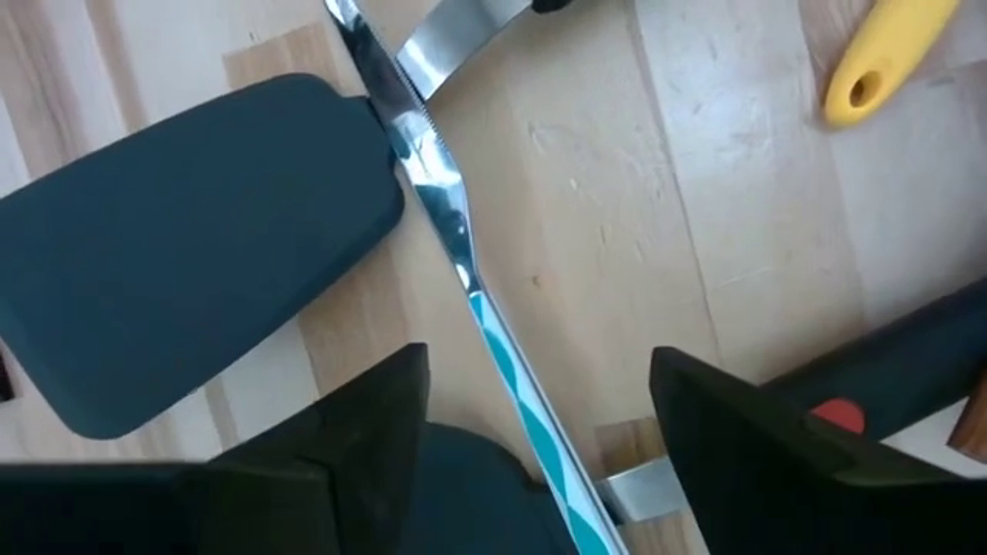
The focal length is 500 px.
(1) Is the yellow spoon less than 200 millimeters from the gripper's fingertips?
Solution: yes
